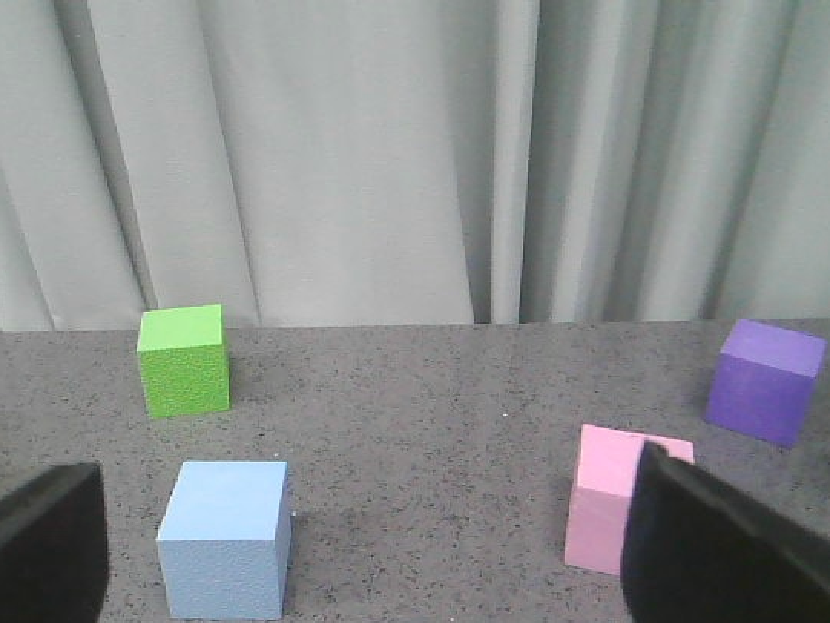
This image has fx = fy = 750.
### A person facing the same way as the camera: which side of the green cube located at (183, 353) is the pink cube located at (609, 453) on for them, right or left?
right

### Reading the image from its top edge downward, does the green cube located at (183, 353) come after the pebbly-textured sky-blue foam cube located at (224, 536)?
no

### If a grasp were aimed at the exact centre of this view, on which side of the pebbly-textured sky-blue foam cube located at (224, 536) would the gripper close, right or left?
right

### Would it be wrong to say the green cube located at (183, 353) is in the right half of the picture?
yes

